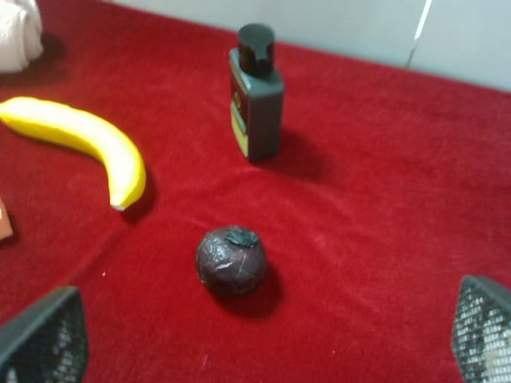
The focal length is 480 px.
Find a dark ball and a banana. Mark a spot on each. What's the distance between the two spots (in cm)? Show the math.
Dark ball: pixel (229, 257), depth ≈ 37.1 cm
Banana: pixel (43, 120), depth ≈ 48.0 cm
Gap across the image ≈ 22.5 cm
Depth gap = 48.0 - 37.1 = 10.9 cm
Distance = √(gap across the image² + depth gap²) = √(22.5² + 10.9²) = 25.0 cm
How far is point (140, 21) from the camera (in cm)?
63.8
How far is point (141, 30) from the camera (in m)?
0.63
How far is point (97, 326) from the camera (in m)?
0.39
